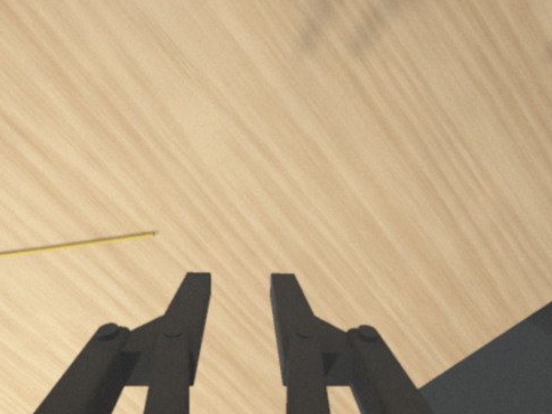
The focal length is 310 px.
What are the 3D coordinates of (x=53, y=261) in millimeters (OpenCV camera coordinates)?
(-162, 39, 220)

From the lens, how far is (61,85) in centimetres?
18.7

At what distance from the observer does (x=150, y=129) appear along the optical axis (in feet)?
0.658

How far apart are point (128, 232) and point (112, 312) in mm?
67

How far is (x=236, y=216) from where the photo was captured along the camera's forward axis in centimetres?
22.4

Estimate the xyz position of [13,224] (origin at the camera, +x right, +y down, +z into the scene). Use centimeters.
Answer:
(-18.5, 1.2, 20.9)

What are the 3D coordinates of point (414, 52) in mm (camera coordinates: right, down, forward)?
(89, -101, 204)

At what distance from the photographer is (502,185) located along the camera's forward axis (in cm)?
23.8

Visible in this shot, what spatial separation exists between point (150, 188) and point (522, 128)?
261 mm

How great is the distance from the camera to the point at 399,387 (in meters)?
0.064

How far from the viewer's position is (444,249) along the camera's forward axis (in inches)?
9.79

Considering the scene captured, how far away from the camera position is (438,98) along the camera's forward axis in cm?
21.5

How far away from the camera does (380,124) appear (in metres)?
0.216

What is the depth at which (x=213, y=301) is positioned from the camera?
242 millimetres

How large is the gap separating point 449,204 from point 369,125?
0.085 metres
